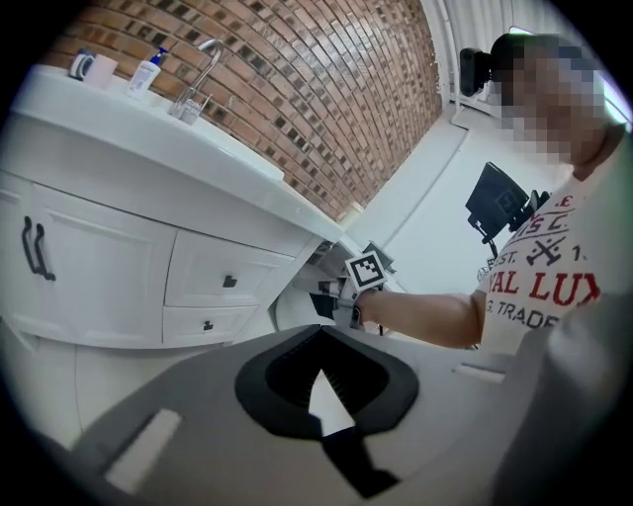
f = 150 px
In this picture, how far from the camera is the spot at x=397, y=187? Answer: Approximately 122.6 cm.
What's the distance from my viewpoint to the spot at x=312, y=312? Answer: About 81.0 cm.
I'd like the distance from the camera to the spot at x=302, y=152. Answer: Somewhere near 70.5 cm.
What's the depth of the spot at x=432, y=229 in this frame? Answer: About 99.9 cm.
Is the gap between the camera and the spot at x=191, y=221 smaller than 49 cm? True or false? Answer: True
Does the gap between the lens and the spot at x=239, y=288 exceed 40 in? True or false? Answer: False
